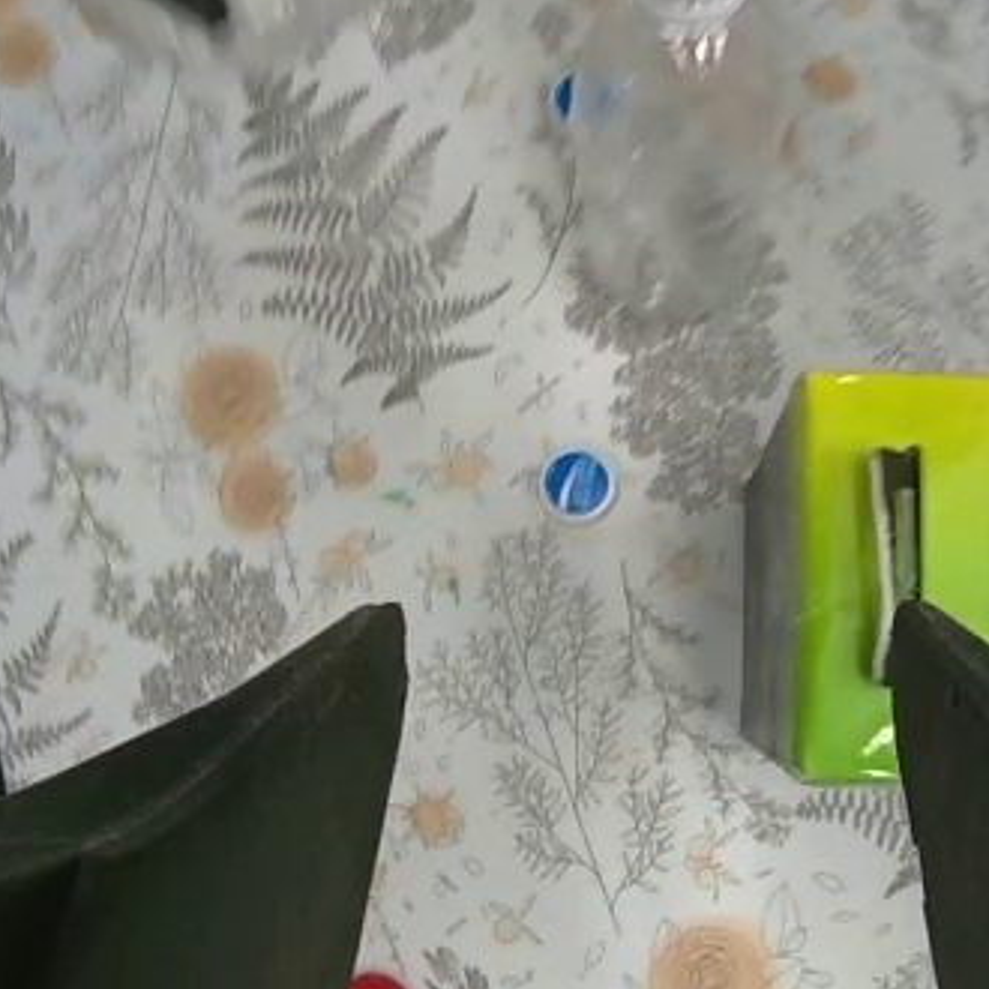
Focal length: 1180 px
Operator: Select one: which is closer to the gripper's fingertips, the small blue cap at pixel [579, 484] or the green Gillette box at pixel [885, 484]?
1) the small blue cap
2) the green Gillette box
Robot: 2
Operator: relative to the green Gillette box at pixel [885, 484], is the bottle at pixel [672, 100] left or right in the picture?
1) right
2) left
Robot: 2
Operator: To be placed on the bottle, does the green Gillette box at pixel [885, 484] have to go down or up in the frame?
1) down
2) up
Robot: 2
